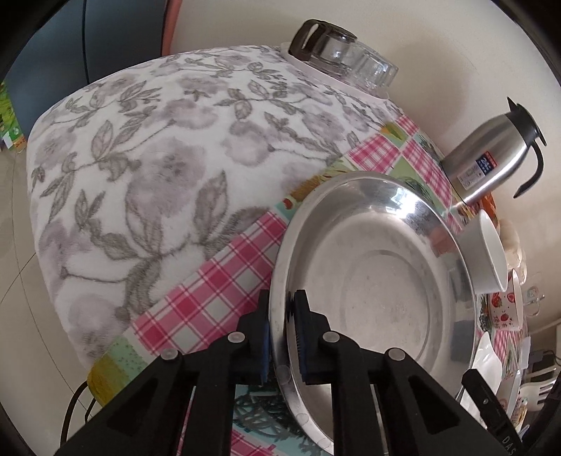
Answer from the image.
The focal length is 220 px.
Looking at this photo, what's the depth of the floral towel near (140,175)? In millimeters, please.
Close to 134 millimeters.

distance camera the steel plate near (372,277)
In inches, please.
That's 6.2 inches.

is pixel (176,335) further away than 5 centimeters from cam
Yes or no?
yes

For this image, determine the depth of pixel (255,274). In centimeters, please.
13.2 centimeters, roughly.

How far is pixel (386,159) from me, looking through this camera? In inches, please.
It's 9.8 inches away.

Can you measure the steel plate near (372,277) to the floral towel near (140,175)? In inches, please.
About 7.8 inches, straight-line.

